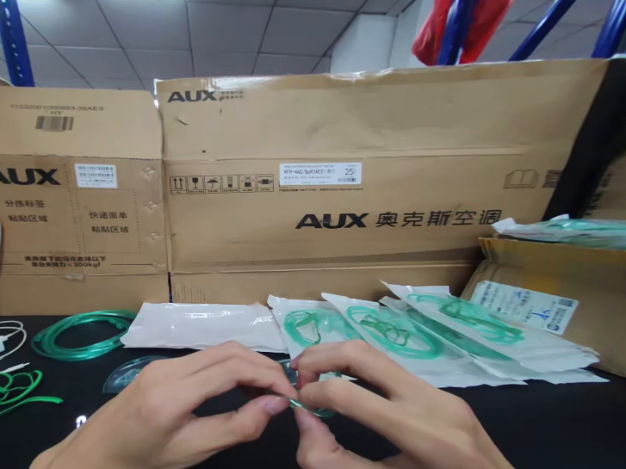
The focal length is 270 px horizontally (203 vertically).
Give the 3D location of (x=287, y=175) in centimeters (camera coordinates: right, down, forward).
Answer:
(-4.9, -13.2, 50.2)

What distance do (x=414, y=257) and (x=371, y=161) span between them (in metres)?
0.255

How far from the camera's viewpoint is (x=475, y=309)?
56.6 cm

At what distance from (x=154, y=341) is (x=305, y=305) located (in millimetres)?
301

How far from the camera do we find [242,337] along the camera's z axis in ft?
1.269

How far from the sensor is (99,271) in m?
0.411

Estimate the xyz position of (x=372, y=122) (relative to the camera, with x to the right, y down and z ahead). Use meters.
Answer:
(0.084, -0.241, 0.546)

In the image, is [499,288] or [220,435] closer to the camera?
[220,435]

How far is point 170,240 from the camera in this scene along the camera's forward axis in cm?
45.3

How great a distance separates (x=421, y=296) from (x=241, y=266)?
36.0 cm

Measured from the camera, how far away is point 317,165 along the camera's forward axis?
521 mm

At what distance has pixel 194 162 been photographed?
454 millimetres

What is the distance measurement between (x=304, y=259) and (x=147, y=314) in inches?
12.91

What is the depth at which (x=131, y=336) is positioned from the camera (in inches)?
12.97

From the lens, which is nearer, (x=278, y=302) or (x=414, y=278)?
(x=278, y=302)

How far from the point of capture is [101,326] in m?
0.365

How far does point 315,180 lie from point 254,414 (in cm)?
46.6

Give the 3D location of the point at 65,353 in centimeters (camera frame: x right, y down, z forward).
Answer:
(-34.4, 22.2, 27.7)

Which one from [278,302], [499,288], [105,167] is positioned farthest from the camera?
[499,288]

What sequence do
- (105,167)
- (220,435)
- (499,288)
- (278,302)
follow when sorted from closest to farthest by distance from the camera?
(220,435)
(105,167)
(278,302)
(499,288)

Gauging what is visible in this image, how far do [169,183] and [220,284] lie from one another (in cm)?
26.3

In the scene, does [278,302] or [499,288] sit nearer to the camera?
[278,302]

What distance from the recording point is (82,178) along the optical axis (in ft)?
1.248
